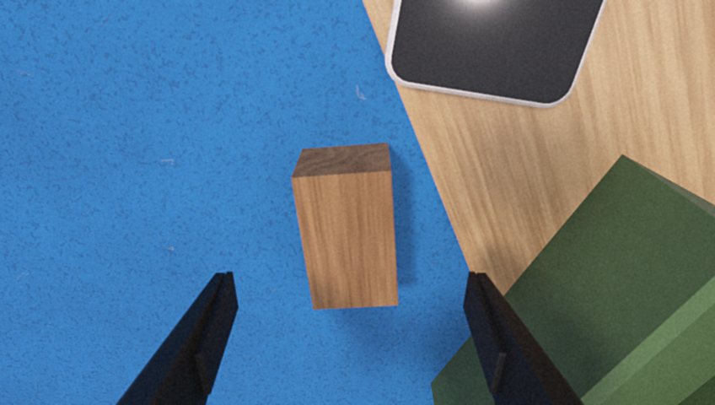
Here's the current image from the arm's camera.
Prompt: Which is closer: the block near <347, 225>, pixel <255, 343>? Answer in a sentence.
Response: Between the block near <347, 225> and pixel <255, 343>, the one that comes first in depth is the block near <347, 225>.

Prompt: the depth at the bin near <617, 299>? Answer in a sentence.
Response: The z-distance from the camera to the bin near <617, 299> is 15.6 centimeters.

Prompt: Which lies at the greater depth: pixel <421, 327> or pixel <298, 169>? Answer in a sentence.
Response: Measured from the camera, the farther of pixel <421, 327> and pixel <298, 169> is pixel <421, 327>.

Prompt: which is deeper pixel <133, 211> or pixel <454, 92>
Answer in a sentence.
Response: Given pixel <133, 211> and pixel <454, 92>, the farther one from the lens is pixel <133, 211>.

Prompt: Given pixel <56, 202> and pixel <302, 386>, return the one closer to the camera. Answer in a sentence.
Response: In this photo, of pixel <56, 202> and pixel <302, 386>, the one closer to the camera is pixel <56, 202>.

